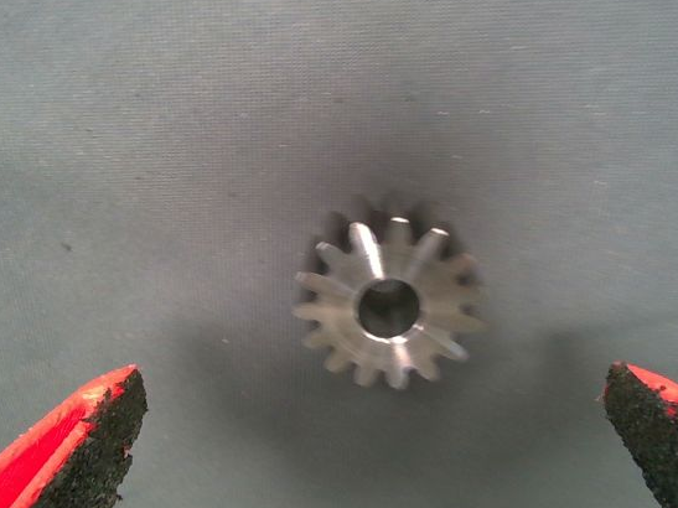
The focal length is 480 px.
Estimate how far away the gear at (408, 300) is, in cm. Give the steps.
Actual span ~ 4.2 cm
Edge pixels: (297, 316), (478, 291)
Span in the image = sqrt((478 - 297)**2 + (316 - 291)**2) = 183 px
Distance from the camera = focal length * actual span / span in the image = 480 * 4.2 / 183 = 11.0 cm
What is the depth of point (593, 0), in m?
0.101
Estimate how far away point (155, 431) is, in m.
0.153
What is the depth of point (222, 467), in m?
0.158
